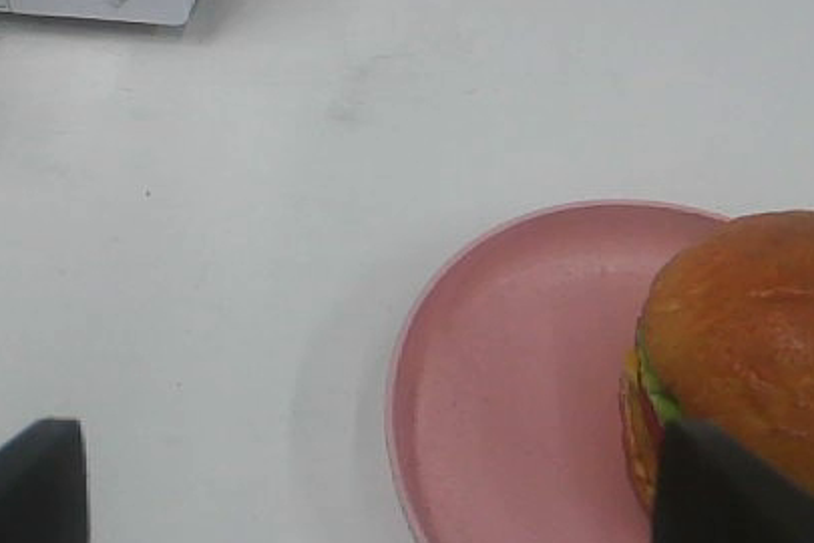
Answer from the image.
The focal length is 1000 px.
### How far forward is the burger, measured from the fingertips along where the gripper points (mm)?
168 mm

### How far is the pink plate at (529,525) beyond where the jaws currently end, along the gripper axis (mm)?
195 mm

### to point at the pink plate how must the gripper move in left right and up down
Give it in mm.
Right by 59 mm, down by 156 mm

